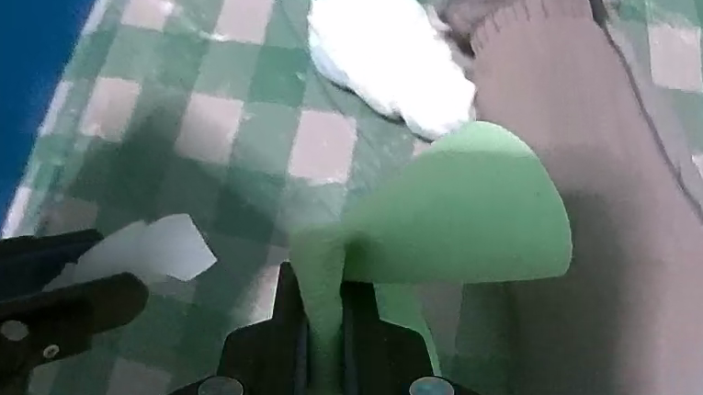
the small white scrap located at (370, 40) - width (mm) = 50
